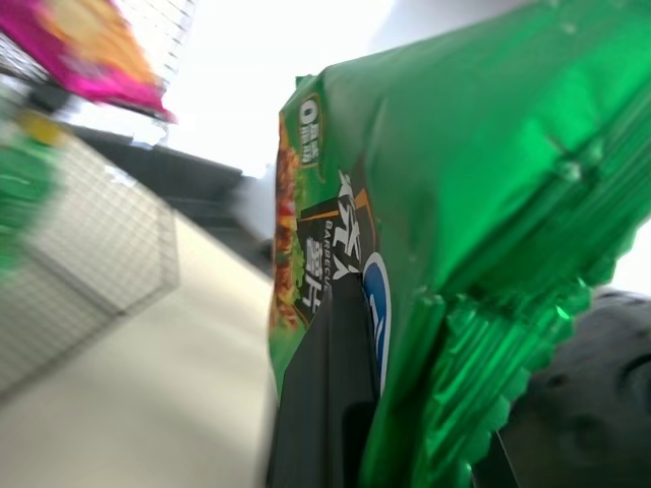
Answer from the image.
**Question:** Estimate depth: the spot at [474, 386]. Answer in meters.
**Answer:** 0.061 meters

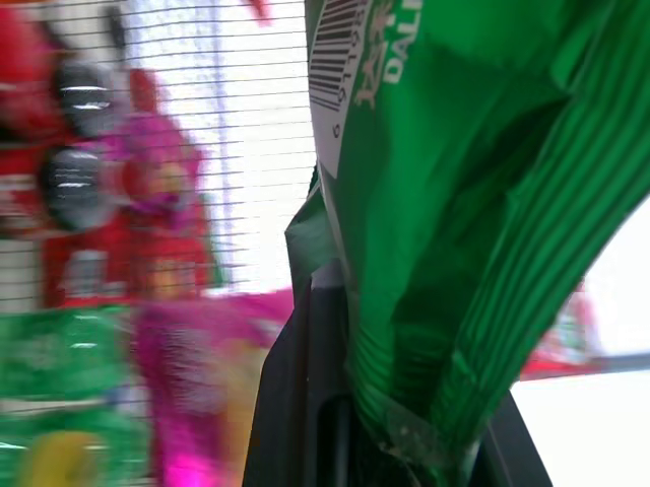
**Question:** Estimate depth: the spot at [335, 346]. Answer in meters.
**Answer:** 0.067 meters

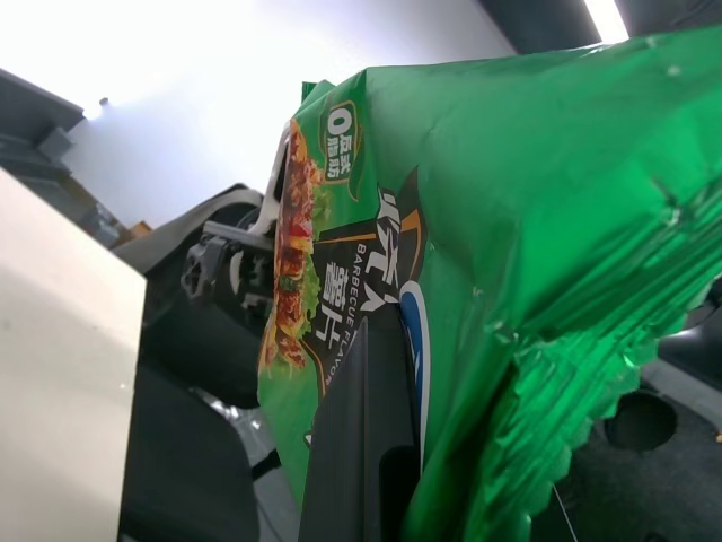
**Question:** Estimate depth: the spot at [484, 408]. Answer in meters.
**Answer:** 0.061 meters

